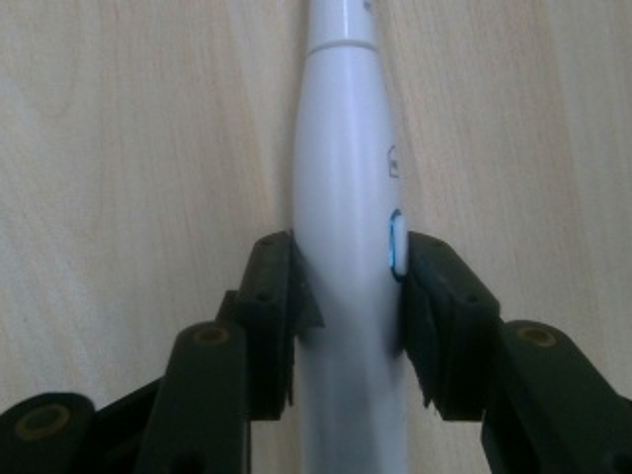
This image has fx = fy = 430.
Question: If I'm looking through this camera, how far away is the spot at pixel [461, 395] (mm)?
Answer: Its depth is about 73mm.

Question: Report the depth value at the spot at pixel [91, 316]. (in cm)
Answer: Somewhere near 11.1cm.

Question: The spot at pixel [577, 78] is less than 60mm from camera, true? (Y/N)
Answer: N

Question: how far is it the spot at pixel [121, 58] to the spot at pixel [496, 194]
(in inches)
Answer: Approximately 4.1in.

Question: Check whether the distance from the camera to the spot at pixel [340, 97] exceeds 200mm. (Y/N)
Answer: N

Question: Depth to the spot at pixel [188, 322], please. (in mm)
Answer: Close to 113mm.

